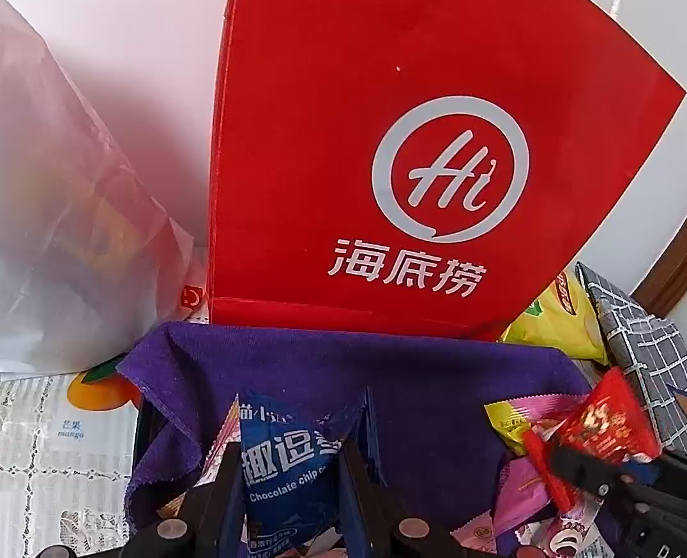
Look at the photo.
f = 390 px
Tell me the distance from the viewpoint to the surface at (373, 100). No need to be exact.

Roughly 16 cm.

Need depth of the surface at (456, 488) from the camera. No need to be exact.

Roughly 23 cm.

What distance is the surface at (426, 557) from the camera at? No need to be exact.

Roughly 6 cm.

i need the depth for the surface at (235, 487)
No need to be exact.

Roughly 8 cm.

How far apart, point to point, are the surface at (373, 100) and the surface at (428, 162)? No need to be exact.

Roughly 4 cm.

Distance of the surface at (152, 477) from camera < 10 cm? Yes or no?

No.

